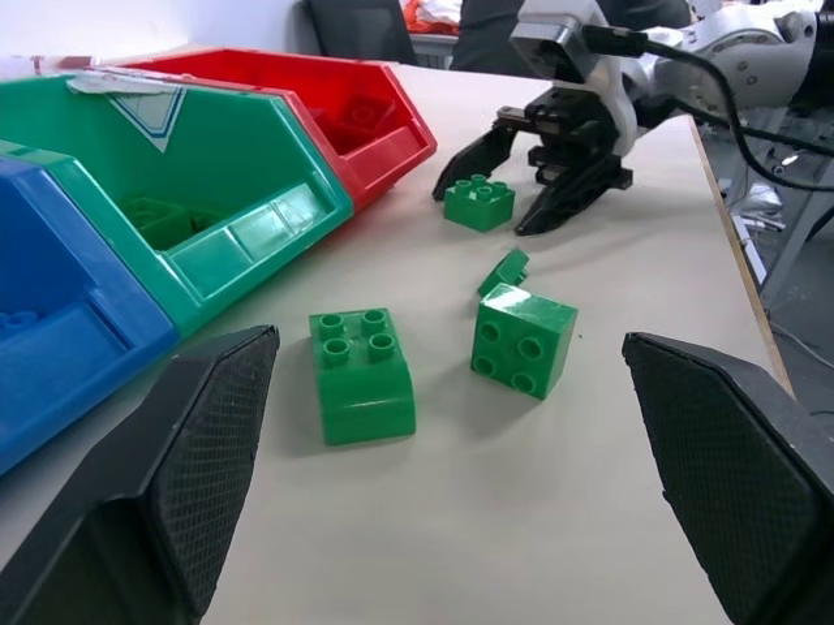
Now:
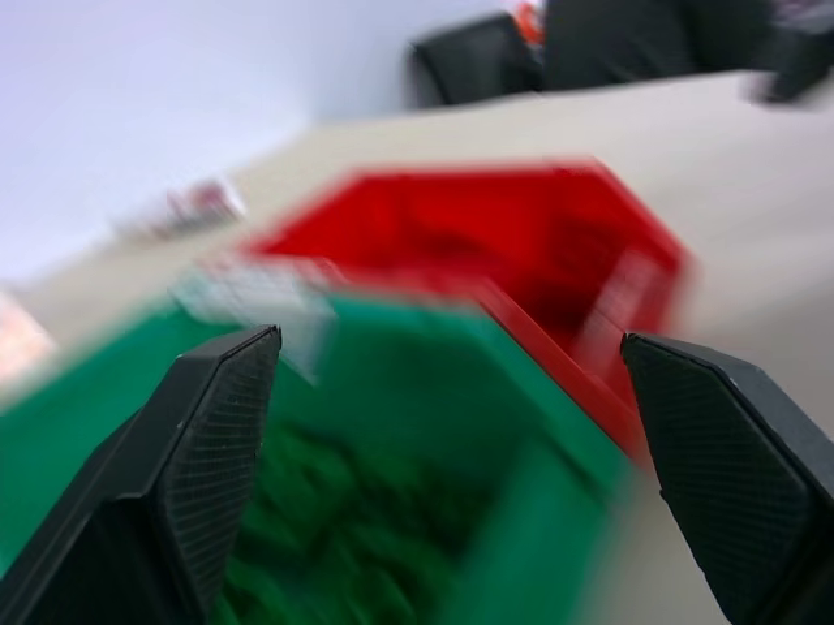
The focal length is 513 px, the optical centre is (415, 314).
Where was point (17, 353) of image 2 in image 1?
out of view
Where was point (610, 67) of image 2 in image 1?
[470, 62]
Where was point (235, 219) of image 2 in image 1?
hidden
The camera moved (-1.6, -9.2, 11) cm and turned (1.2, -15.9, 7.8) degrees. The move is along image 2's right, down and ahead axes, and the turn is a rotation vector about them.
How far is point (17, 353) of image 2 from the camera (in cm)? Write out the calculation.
Same point in image 1: out of view, so can't triangulate
Estimated depth ≈ 32.1 cm
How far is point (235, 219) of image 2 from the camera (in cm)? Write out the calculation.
Same point in image 1: hidden, so can't triangulate
Estimated depth ≈ 56.1 cm
